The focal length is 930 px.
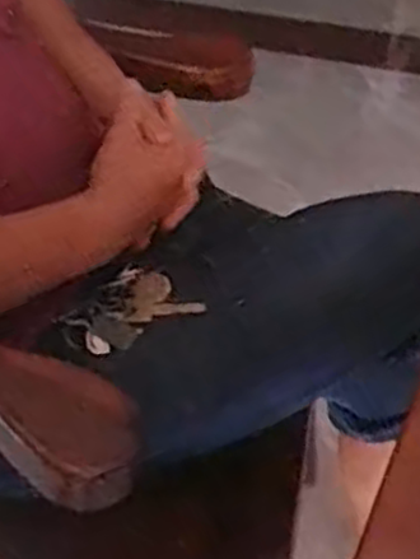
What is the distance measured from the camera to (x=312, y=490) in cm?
89.0

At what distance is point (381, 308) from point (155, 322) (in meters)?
0.210

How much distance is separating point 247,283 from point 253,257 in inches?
1.10

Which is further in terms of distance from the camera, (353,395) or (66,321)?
(353,395)

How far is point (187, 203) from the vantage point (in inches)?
32.71

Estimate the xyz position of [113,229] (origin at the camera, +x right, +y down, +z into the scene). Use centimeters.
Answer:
(-7.9, -4.1, 78.0)

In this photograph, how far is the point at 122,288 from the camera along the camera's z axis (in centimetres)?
79.3

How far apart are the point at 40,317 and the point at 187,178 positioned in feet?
0.578

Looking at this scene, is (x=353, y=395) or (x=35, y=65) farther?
(x=353, y=395)

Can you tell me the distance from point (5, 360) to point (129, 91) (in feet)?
0.904

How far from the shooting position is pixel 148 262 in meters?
0.804

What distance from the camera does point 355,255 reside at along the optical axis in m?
0.831

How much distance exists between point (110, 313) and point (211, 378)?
113 mm

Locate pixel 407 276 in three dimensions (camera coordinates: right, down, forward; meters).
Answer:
(0.179, -0.002, 0.828)

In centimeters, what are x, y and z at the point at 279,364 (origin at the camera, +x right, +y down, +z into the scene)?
(6.4, 7.8, 84.5)

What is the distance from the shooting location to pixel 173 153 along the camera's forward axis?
32.31 inches

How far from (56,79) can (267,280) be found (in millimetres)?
254

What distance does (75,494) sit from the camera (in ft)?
2.096

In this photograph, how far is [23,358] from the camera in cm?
68.4

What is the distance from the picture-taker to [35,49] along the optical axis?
814 millimetres

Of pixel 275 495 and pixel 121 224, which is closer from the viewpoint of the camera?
pixel 121 224
